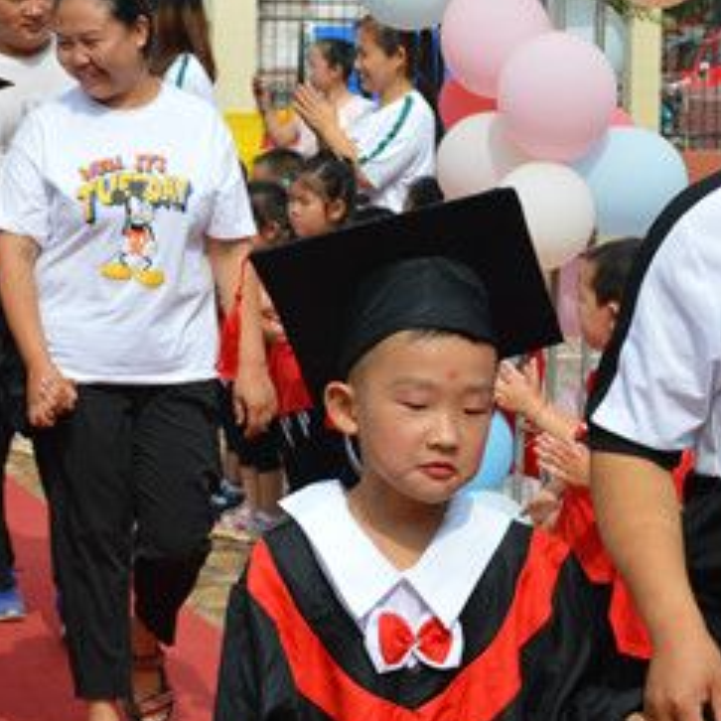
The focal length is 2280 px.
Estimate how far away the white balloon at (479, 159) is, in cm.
690.6
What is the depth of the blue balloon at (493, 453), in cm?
606.2
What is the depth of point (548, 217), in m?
6.559
